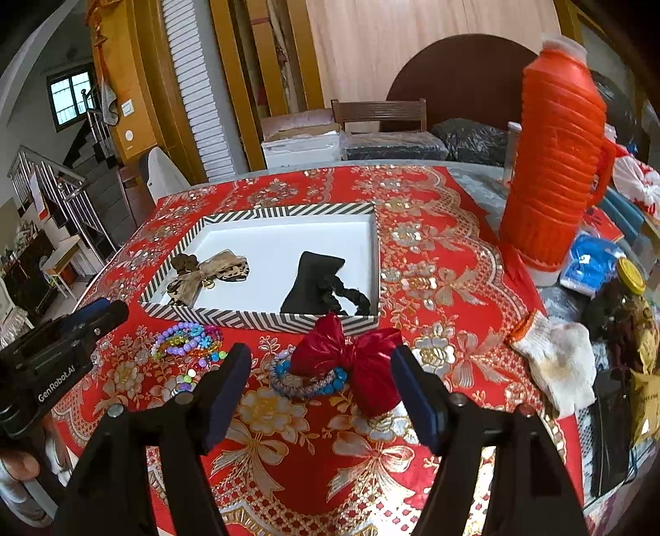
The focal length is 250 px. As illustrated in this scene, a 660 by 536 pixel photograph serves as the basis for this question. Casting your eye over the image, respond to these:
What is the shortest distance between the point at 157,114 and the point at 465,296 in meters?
1.446

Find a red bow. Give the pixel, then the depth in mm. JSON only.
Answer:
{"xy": [351, 355], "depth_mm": 213}

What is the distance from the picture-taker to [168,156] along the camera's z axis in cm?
102.0

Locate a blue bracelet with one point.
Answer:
(305, 382)

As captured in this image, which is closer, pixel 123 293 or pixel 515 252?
pixel 515 252

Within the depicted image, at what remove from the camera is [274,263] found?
366 mm

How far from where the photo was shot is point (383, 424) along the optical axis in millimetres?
189

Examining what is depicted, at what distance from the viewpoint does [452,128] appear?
666 millimetres

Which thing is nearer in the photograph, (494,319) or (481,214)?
(494,319)

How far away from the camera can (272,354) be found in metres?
0.259

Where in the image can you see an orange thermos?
[553,161]

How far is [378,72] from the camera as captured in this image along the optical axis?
0.842 m

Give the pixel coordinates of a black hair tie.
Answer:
(323,285)

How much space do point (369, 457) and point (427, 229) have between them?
0.339m

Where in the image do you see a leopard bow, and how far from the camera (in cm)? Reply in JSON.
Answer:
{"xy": [206, 274], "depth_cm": 33.9}

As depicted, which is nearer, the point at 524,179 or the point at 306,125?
the point at 524,179

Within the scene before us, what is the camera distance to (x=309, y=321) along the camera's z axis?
249 mm

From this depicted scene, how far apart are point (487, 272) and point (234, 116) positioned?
54.41 inches

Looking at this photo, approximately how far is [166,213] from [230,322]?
0.549m

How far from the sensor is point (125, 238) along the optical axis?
1959mm

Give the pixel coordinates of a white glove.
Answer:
(557, 363)

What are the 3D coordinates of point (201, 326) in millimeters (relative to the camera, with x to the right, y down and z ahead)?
(-142, 54, 281)

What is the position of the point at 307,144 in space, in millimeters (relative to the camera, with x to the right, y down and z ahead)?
(-37, -431, 707)
